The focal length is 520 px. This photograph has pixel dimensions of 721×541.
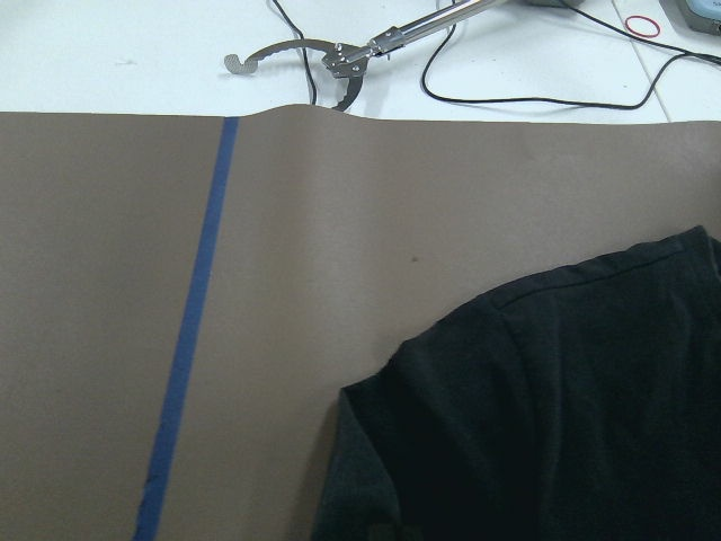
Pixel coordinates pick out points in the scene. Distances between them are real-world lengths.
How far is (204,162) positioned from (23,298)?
131 mm

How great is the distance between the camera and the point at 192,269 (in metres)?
0.295

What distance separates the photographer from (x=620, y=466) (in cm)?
23.8

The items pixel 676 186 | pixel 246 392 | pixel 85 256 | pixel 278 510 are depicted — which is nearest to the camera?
pixel 278 510

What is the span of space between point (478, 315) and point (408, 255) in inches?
2.17

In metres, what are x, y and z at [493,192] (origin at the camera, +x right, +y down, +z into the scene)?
(0.085, -0.052, 0.334)

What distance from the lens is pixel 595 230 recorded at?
320 mm

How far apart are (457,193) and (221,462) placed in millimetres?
208

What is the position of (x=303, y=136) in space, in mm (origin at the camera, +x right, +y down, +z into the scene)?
(-38, -91, 348)

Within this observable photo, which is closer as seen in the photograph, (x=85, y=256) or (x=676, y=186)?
(x=85, y=256)

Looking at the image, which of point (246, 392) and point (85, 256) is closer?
point (246, 392)

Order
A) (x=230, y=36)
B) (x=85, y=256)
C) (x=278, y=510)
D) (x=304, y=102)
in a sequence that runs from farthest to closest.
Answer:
(x=230, y=36) > (x=304, y=102) > (x=85, y=256) > (x=278, y=510)

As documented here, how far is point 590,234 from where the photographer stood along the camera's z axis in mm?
318

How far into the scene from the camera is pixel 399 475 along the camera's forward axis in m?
0.236

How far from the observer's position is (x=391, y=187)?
13.11 inches

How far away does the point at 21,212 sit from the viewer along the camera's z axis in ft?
1.030

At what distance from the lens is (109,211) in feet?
1.037

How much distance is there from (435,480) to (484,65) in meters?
0.474

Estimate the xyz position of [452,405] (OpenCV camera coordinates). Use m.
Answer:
(0.044, 0.064, 0.253)

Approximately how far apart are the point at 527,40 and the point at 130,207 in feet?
1.606

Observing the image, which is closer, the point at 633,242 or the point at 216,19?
the point at 633,242

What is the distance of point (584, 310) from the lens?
0.917 ft

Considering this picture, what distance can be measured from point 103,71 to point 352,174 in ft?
1.187
